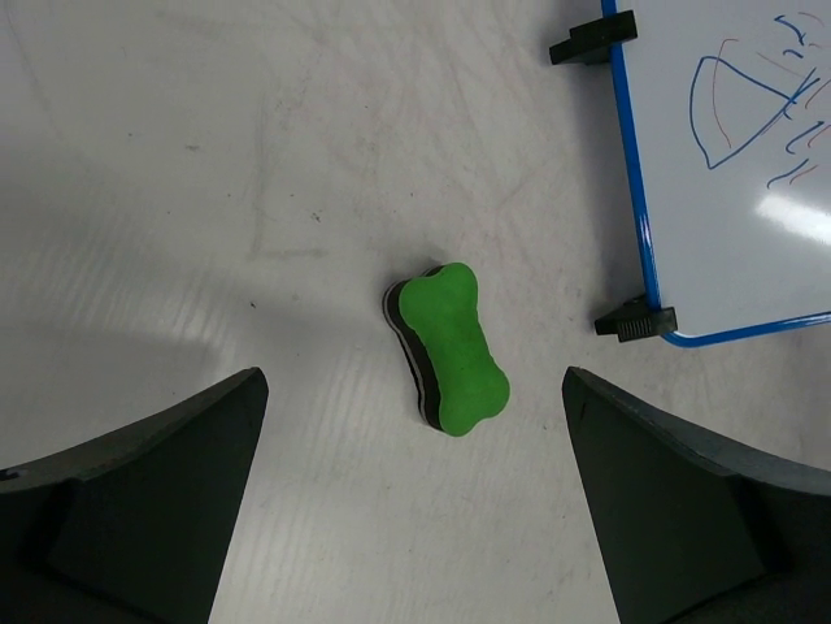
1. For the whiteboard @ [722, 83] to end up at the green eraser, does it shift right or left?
left
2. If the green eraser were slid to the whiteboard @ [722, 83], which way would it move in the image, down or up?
up
